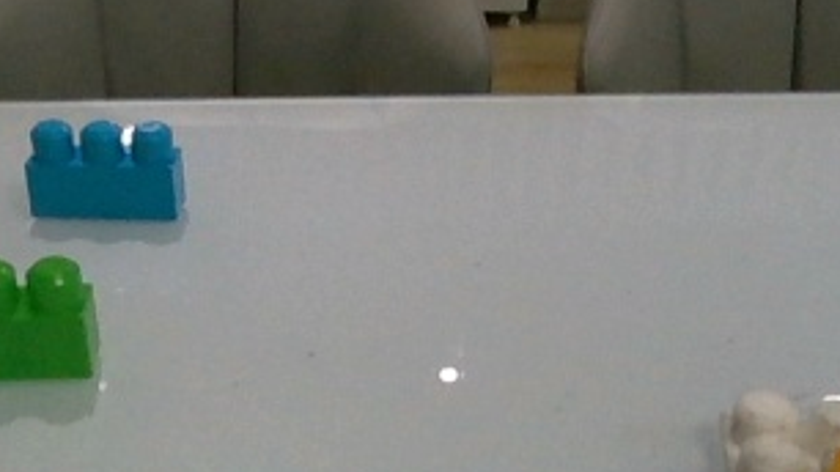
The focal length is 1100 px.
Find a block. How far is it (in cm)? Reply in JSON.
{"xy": [102, 177], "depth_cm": 68.8}
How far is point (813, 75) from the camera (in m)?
1.05
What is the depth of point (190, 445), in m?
0.51
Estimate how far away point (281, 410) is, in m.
0.53
